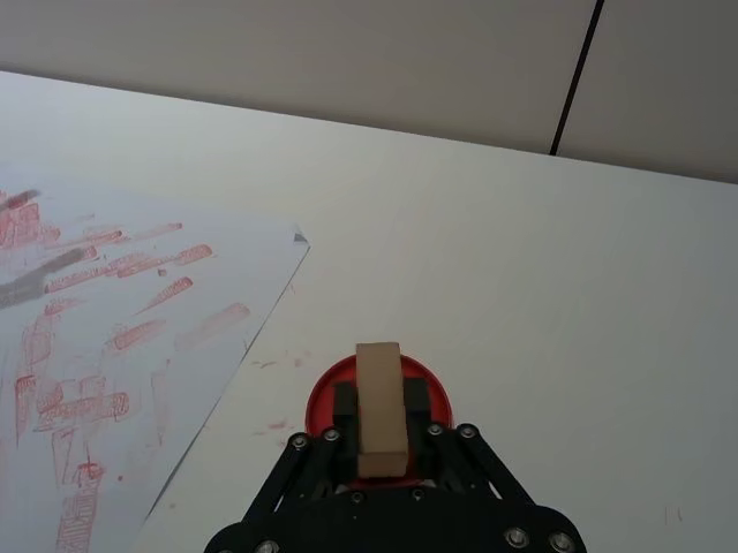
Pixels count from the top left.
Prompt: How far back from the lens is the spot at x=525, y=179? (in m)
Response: 0.314 metres

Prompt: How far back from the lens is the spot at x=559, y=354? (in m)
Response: 0.234 metres

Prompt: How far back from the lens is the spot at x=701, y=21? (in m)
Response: 0.257 metres

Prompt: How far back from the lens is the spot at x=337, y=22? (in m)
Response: 0.326 metres

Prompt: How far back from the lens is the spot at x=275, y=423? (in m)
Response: 0.219 metres

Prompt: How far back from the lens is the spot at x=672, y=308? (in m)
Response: 0.247 metres

